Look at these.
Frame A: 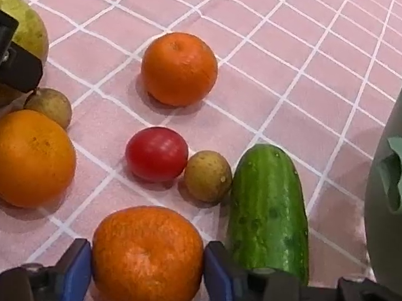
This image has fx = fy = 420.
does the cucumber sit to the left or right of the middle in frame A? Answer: right
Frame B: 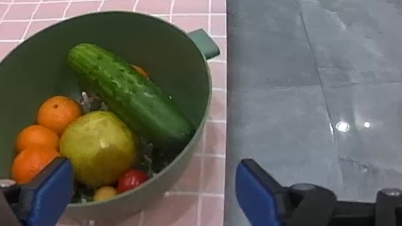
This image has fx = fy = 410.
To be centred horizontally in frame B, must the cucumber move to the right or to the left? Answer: right
